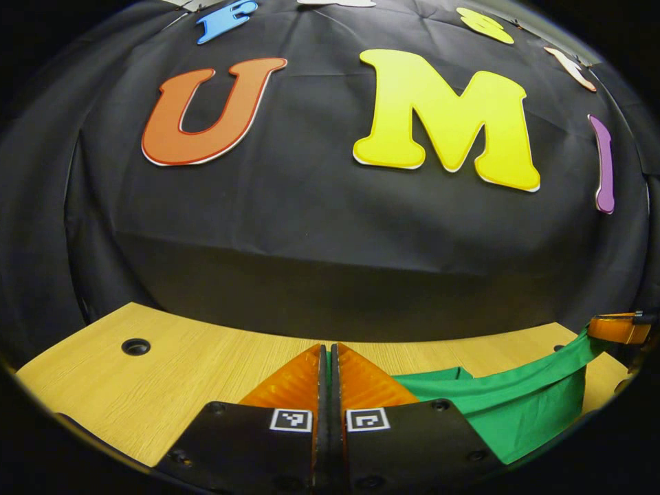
Camera distance of the point at (158,274)? Reply in plain English.
Seen from the camera, the point at (158,274) lies at a depth of 32.0cm.

If I drew a straight line from the light wooden table @ (181,375) to the point at (418,119), how long would it be? Reply in plain English.
The real-world distance between the light wooden table @ (181,375) and the point at (418,119) is approximately 59.7cm.

How much distance separates the camera from the point at (213,394)? Reply in plain English.
By my estimate, the point at (213,394) is 20.3cm from the camera.

Looking at this photo, what's the depth of the light wooden table @ (181,375)? Reply in plain English.
The picture puts the light wooden table @ (181,375) at a depth of 21.9cm.

